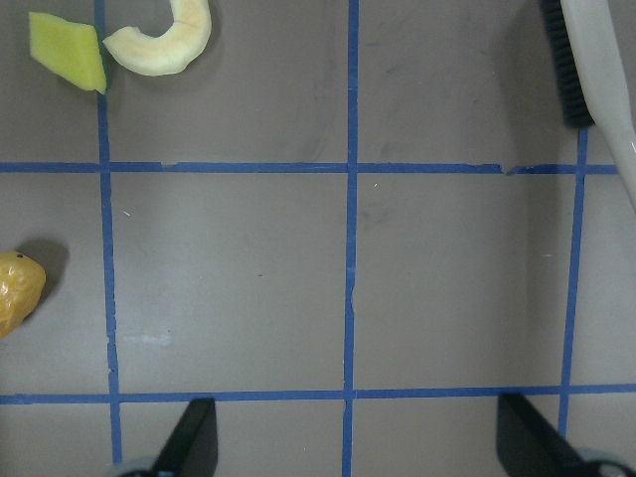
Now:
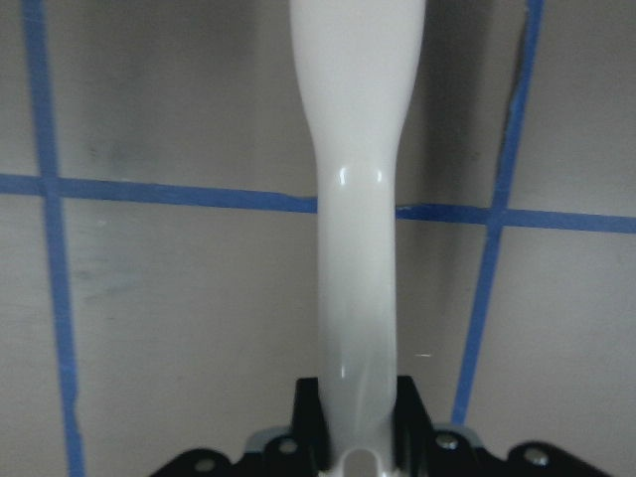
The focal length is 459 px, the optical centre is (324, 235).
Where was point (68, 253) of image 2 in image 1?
[357, 203]
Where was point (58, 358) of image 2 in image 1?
[346, 263]
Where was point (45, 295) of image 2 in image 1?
[343, 226]
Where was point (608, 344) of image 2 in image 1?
out of view
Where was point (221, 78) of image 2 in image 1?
[435, 109]
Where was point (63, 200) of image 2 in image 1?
[357, 174]
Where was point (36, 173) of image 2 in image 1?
[346, 161]
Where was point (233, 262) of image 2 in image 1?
[439, 204]
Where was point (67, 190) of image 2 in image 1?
[359, 169]
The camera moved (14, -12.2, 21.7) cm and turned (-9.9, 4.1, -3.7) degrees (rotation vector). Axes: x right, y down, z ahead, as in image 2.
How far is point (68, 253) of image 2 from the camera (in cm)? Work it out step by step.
Same point in image 1: (357, 203)
Lens distortion: small
Corrected for the turn = (357, 203) rotated by (9.9, -4.1, 3.7) degrees = (329, 123)
Parallax in x = 329 - 68 = 261 px
Pixels from centre = 329 - 324 = 5 px
Depth = (focal length * move right - pixels from centre * move ahead) / parallax = (459 * 14 - 5 * 21.7) / 261 = (6426 - 108.5) / 261 = 6317.5 / 261 = 24.2 cm
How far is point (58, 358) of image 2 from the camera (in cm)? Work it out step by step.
Same point in image 1: (346, 263)
Lens distortion: small
Corrected for the turn = (346, 263) rotated by (9.9, -4.1, 3.7) degrees = (314, 184)
Parallax in x = 314 - 58 = 256 px
Pixels from centre = 314 - 324 = -10 px
Depth = (focal length * move right - pixels from centre * move ahead) / parallax = (459 * 14 - (-10) * 21.7) / 256 = (6426 - (-217)) / 256 = 6643 / 256 = 25.9 cm
